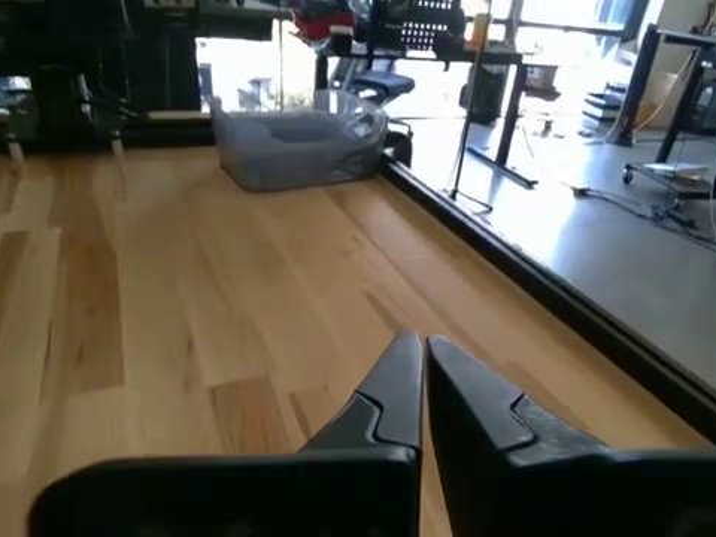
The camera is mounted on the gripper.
1. Which of these two is further from the camera: the spot at pixel x=475, y=373, the spot at pixel x=418, y=142? Answer in JSON.
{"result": "spot at pixel x=418, y=142"}
2. Which of these two is further from the camera: the spot at pixel x=601, y=282, the spot at pixel x=321, y=81? Answer in JSON.
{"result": "spot at pixel x=321, y=81"}
3. Which of these two is further from the camera: the spot at pixel x=604, y=270, the spot at pixel x=454, y=305? Answer in JSON.
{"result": "spot at pixel x=604, y=270"}
4. Tell me how far into the scene the spot at pixel x=313, y=32 sits, measured from the camera. (in m) Answer in JSON.
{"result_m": 2.52}
5. Can you estimate how far the spot at pixel x=418, y=142 is from the spot at pixel x=454, y=305, in m? Answer in JSON.
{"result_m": 3.54}
